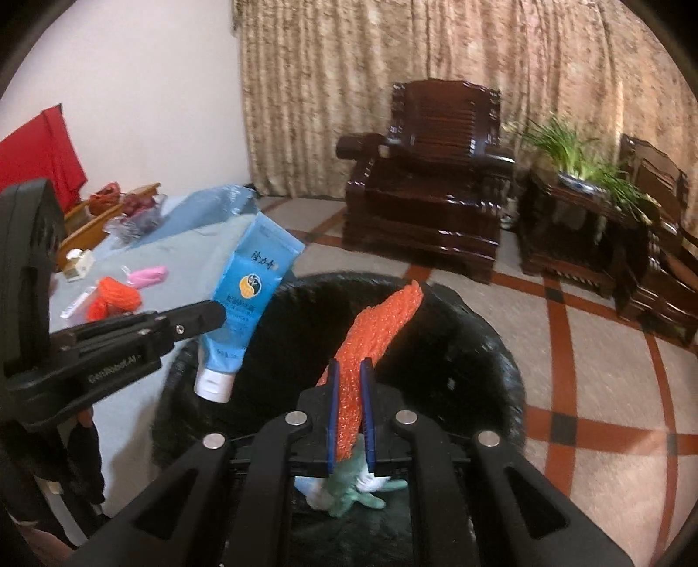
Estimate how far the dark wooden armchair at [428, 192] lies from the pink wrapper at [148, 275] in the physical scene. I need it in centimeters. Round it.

~116 centimeters.

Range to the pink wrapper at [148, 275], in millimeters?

~405 millimeters.

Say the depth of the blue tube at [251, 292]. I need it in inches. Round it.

~7 inches.

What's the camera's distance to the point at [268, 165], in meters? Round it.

~2.30 meters.

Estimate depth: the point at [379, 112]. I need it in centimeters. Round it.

~164 centimeters.

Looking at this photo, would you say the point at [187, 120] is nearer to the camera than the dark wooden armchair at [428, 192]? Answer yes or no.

No.

